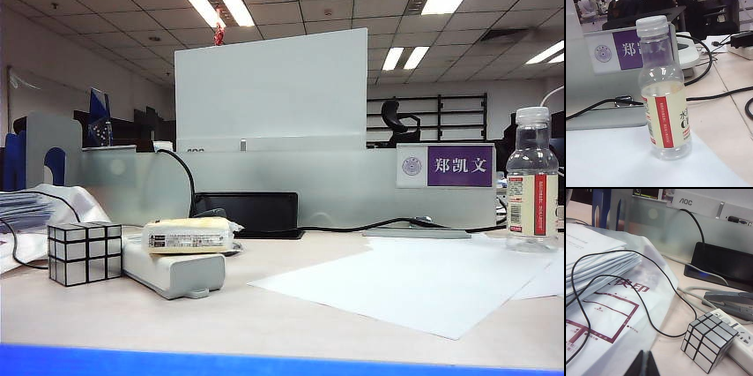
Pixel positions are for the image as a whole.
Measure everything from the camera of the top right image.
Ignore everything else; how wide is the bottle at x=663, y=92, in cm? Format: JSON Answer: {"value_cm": 6.1}
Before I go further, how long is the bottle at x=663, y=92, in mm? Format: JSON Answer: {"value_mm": 200}
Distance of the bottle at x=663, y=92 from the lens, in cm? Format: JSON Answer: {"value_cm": 34.5}
